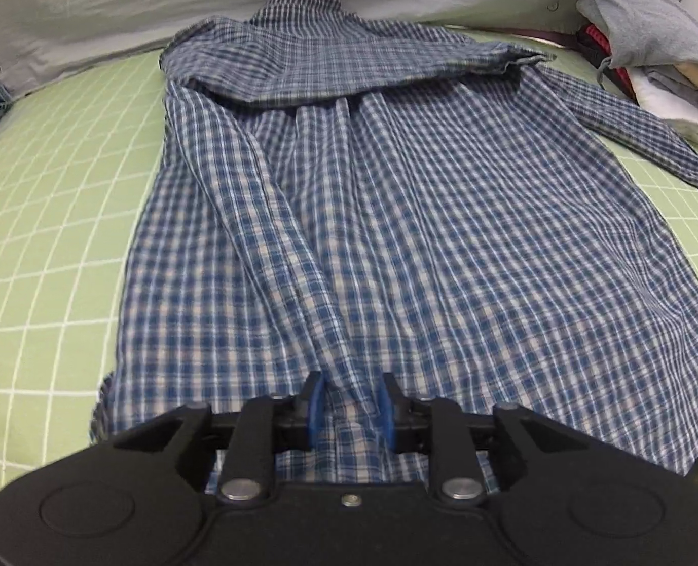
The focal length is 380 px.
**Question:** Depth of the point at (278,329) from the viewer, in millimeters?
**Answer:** Its depth is about 183 mm.

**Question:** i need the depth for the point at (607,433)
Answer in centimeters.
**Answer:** Around 15 cm.

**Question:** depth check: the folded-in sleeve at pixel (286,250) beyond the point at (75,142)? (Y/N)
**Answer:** N

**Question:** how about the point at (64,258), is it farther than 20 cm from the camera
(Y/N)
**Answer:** Y

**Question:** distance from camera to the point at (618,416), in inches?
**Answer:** Maybe 6 in.

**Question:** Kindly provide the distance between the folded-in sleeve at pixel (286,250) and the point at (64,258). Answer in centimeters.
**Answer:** 21 cm

